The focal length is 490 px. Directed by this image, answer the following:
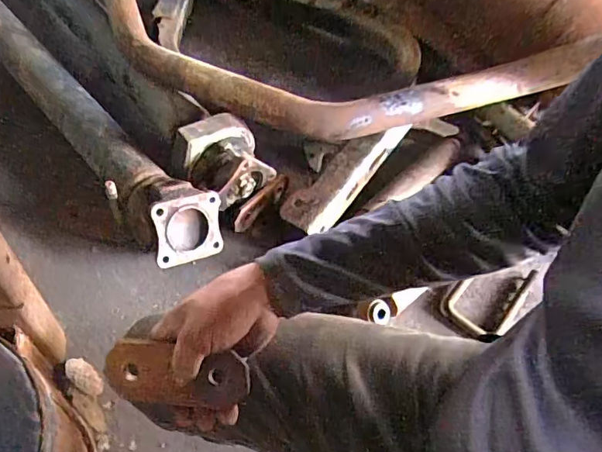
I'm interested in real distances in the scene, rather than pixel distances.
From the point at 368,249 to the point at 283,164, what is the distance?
591mm

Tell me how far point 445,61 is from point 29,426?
0.970 m

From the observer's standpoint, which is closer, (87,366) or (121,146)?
(87,366)

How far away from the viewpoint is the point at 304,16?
4.006ft

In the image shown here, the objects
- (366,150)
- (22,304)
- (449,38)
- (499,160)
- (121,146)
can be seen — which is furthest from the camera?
(449,38)

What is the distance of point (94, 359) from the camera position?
2.307ft

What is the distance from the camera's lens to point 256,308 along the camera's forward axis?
409 mm

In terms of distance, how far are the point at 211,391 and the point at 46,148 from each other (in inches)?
26.45

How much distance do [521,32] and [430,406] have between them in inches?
31.60

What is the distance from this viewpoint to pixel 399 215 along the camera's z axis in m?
0.437

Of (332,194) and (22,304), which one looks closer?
(22,304)

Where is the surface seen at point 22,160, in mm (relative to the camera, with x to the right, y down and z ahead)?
(-535, -128, 881)

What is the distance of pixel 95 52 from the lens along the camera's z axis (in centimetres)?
110.5

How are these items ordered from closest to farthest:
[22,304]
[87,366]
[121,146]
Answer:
[22,304], [87,366], [121,146]

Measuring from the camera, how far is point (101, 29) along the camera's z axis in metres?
1.069

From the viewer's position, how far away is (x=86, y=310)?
0.765m

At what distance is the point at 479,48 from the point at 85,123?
758mm

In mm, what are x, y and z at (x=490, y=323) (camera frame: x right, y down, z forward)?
(306, 164, 862)

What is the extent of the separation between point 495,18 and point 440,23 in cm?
9.1

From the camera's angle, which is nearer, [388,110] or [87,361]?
[87,361]

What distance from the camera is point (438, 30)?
1.025m

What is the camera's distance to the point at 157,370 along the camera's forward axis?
1.460 feet

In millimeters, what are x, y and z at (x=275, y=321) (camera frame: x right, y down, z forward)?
(-24, 85, 433)
